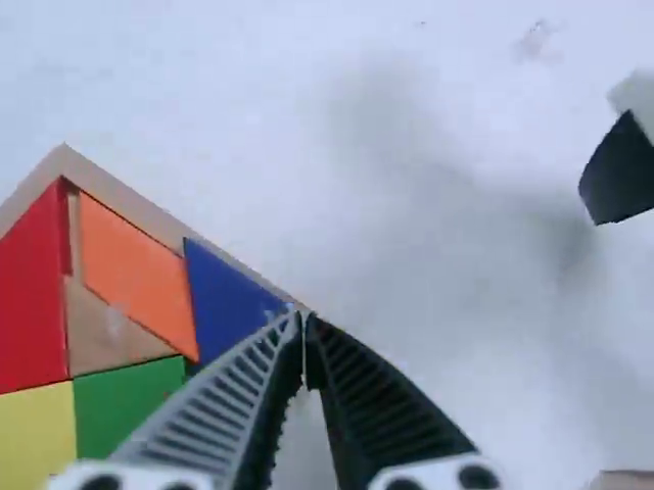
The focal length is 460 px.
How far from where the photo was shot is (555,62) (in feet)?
0.56

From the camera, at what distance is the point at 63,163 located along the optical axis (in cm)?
15.9

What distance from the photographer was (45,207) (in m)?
0.16

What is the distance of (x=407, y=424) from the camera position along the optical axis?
92 mm

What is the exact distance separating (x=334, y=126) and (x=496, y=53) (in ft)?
0.21

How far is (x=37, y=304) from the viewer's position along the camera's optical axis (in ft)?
0.48

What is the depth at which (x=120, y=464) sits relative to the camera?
0.08 m

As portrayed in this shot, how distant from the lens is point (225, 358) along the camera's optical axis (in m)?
0.11

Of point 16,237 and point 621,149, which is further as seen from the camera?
point 16,237

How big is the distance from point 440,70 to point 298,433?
13.3 centimetres

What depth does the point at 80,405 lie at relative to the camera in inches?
5.52

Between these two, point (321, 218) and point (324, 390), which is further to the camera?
point (321, 218)

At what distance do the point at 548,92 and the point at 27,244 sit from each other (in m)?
0.19

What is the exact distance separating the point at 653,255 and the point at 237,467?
15.6cm

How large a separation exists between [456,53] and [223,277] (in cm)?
11.5

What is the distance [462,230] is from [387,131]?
43 millimetres

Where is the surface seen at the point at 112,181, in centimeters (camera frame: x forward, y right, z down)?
(15.7, -6.9, -2.0)

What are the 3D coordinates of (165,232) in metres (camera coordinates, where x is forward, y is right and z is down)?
(0.155, -0.050, -0.002)

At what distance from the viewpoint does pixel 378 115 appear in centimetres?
16.3

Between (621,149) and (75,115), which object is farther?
(75,115)

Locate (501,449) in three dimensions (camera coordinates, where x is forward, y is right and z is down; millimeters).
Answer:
(148, 59, 67)
